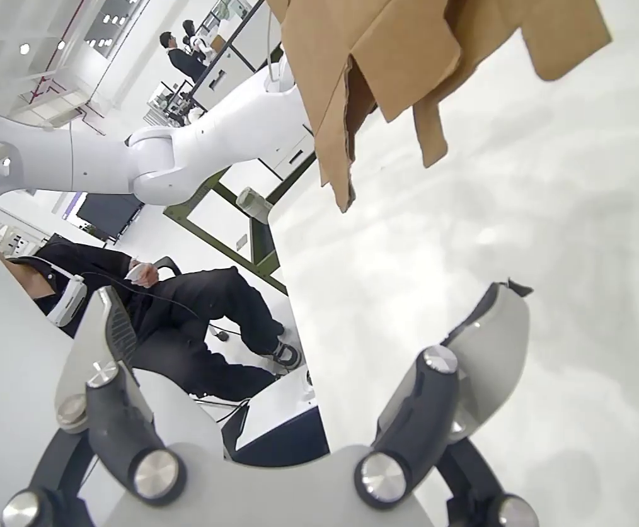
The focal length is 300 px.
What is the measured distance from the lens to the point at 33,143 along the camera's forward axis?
34.3cm

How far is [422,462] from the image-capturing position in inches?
2.50

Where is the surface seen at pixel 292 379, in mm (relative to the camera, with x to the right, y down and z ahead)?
(-77, 300, 765)

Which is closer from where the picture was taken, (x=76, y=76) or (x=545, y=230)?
(x=545, y=230)

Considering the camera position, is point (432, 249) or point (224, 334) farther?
point (224, 334)

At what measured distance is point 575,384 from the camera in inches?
9.19

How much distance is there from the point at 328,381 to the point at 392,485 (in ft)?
1.16

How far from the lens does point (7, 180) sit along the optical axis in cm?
34.0

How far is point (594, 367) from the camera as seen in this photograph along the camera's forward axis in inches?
9.09

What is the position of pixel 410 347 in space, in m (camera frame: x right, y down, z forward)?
(0.095, 0.092, 0.338)

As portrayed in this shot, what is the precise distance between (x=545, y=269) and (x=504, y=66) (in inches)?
12.91

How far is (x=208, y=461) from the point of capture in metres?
0.06

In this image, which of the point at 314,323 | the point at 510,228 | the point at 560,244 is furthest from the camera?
the point at 314,323

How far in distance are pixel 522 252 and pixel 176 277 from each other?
3.212 feet

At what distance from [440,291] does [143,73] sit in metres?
6.95

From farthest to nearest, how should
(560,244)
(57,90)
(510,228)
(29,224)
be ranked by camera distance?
(57,90), (29,224), (510,228), (560,244)

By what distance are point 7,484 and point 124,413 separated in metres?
0.30

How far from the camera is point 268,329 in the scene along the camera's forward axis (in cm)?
111.4

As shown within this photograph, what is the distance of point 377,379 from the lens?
13.62 inches

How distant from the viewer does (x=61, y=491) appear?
0.196 ft

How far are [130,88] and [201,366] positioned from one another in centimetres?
652.8

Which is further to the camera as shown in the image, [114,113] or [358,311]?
[114,113]

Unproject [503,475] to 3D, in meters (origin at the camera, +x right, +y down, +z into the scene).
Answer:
(0.141, 0.162, 0.232)
